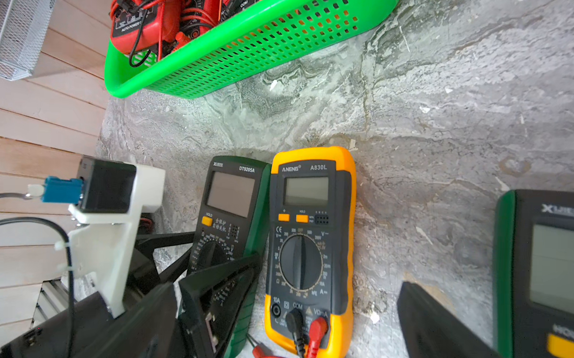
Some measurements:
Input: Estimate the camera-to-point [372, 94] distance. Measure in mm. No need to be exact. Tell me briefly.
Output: 207 millimeters.
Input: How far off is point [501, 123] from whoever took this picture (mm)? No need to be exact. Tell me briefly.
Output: Estimated at 156 millimeters.
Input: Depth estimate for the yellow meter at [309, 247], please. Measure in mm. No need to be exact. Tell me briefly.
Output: It's roughly 184 millimeters from the lens.
